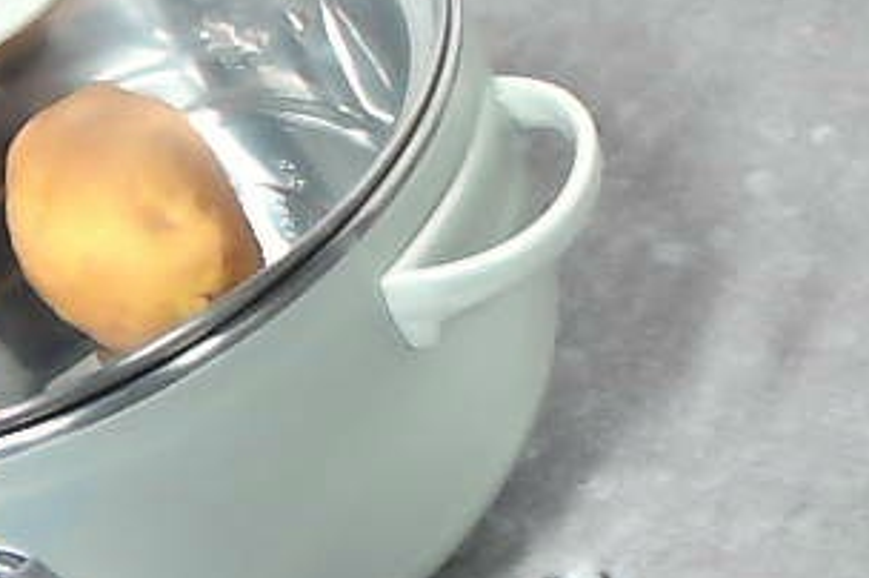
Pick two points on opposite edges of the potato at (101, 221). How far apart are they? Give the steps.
True span ≈ 6.0 cm
Edge pixels: (24, 268), (213, 155)
Span in pixels = √((213 − 24)² + (268 − 155)²) = 220 px
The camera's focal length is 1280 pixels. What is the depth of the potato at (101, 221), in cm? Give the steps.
Distance from the camera = focal length × true span / span in pixels = 1280 × 6.0 / 220 = 34.9 cm
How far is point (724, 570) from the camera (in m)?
0.362
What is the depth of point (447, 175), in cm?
30.0
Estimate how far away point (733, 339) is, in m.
0.414
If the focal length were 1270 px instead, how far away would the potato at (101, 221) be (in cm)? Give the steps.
Distance from the camera = focal length × true span / span in pixels = 1270 × 6.0 / 220 = 34.6 cm
